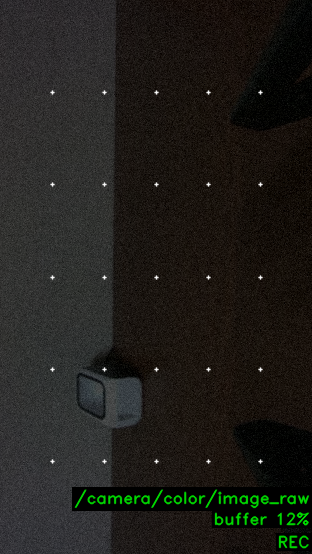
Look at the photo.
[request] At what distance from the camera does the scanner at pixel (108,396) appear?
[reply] The z-distance from the camera to the scanner at pixel (108,396) is 18.5 in.
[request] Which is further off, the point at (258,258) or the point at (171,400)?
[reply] Of the point at (258,258) and the point at (171,400), the more remote from the camera is the point at (171,400).
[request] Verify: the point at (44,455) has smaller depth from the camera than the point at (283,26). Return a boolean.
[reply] False
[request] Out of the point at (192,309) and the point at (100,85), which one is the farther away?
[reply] As for the point at (192,309) and the point at (100,85), the farther away is the point at (100,85).
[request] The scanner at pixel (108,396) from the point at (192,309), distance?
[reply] Between the scanner at pixel (108,396) and the point at (192,309), the distance is 8.6 in.
